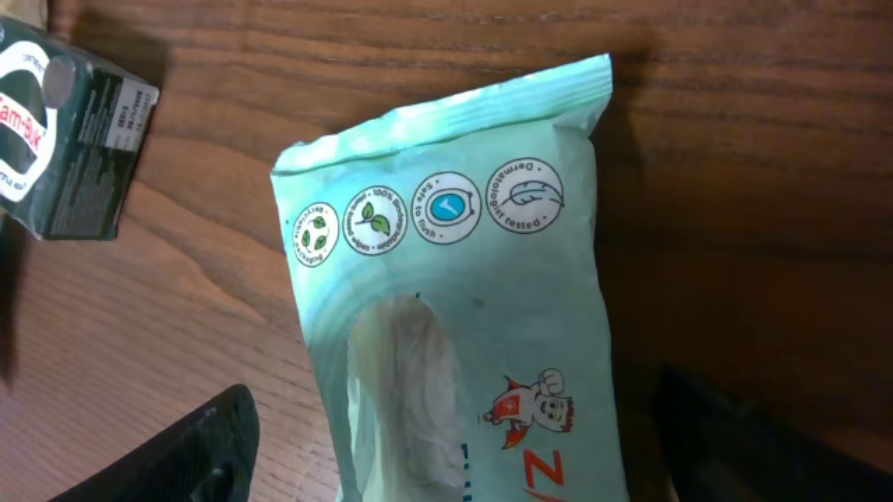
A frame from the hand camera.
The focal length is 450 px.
Does reaching the dark green Zam-Buk box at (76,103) mean moving the hand left or right? Format: JSON -> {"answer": "left"}
Moving forward 4 centimeters along where it's aimed, does the hand stay short of the dark green Zam-Buk box? Format: JSON -> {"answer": true}
Relative to the gripper, how far over to the left or right is the small teal-green packet, in cm? Format: JSON Count right as positive. -> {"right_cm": -0.1}
Up or down, going by the wrist camera, to point the end effector at the dark green Zam-Buk box? Format: JSON -> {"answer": "up"}
What is the remaining forward travel for the fingers to reach the small teal-green packet, in cm? Format: JSON -> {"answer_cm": 1.3}
